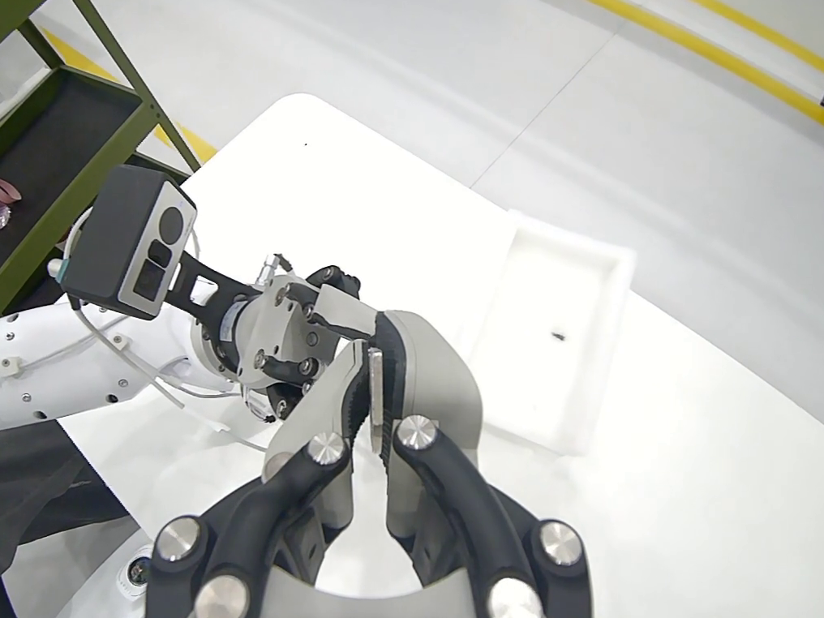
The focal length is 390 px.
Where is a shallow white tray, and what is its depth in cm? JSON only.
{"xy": [566, 319], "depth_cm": 45.7}
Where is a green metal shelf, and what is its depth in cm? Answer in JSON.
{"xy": [43, 92], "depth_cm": 90.5}
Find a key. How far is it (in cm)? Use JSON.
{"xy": [373, 396], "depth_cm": 11.6}
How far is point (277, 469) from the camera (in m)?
0.08
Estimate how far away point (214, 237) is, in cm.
55.5
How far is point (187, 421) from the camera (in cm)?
47.4
